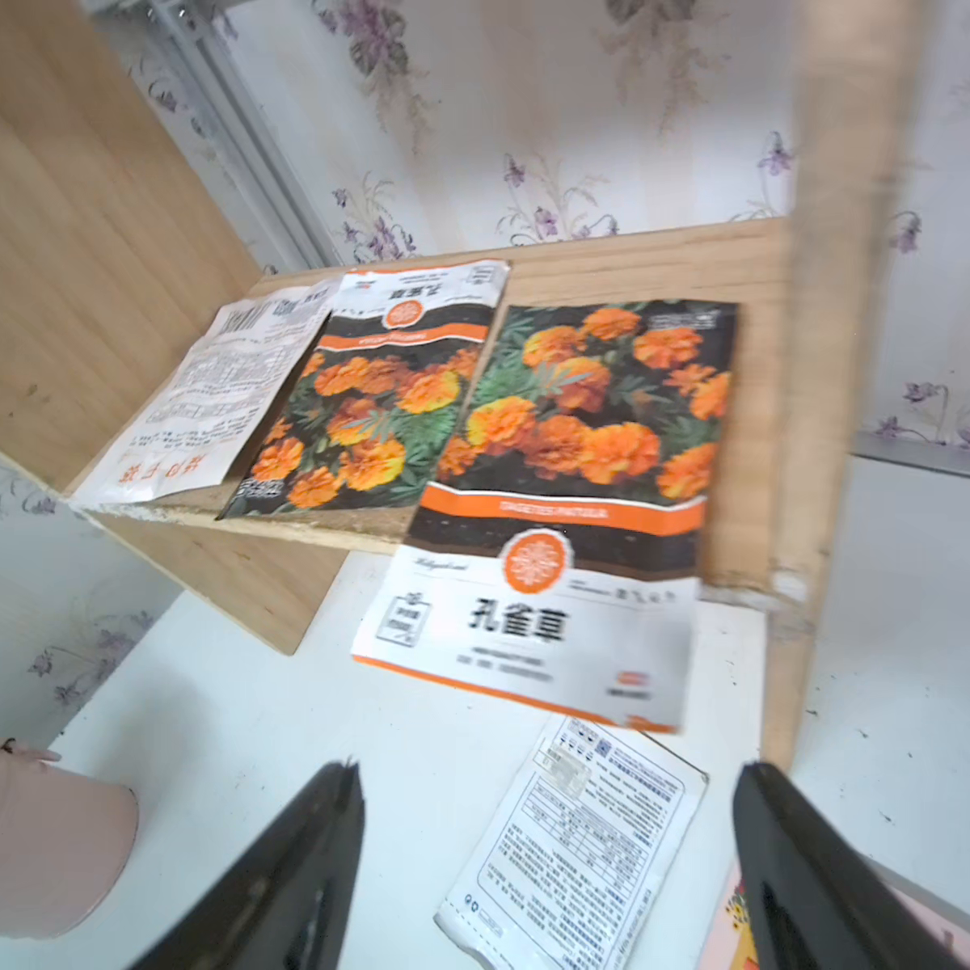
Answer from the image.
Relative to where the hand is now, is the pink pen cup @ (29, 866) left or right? Relative to my fingers, the pink pen cup @ (29, 866) is on my left.
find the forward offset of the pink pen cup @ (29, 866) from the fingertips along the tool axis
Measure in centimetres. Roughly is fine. Looking down the gripper's axis, the fingertips are behind the pink pen cup @ (29, 866) by 14 centimetres.
